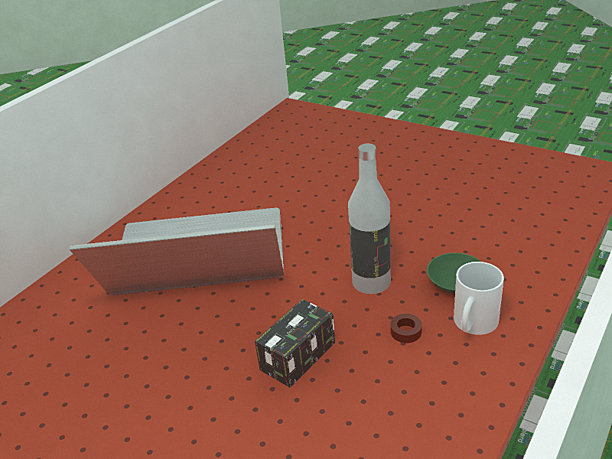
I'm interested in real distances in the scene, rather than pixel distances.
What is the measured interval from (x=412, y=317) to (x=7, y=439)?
2.334ft

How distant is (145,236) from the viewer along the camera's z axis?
151.2 cm

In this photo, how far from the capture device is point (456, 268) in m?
1.342

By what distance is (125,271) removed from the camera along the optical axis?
4.189ft

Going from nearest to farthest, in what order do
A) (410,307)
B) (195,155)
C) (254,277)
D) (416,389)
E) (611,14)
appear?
(416,389) → (410,307) → (254,277) → (195,155) → (611,14)

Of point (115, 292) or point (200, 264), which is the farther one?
point (115, 292)

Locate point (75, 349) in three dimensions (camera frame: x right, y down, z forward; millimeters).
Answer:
(-427, 222, 1255)

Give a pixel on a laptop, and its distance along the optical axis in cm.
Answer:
(188, 252), 122.7 cm

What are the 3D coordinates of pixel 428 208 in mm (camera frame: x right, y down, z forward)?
(275, -47, 1530)

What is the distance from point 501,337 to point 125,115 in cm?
93.5

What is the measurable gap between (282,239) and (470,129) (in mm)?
2141

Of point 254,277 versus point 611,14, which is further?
point 611,14

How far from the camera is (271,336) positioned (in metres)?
1.136

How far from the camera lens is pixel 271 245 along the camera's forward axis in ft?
4.043

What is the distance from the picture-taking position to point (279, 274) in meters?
1.361

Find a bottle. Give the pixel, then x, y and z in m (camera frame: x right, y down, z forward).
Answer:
(369, 227), at (0.115, -0.003, 1.219)

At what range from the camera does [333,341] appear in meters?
1.205

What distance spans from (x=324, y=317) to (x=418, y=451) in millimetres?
270

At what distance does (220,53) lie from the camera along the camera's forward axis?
175.0cm
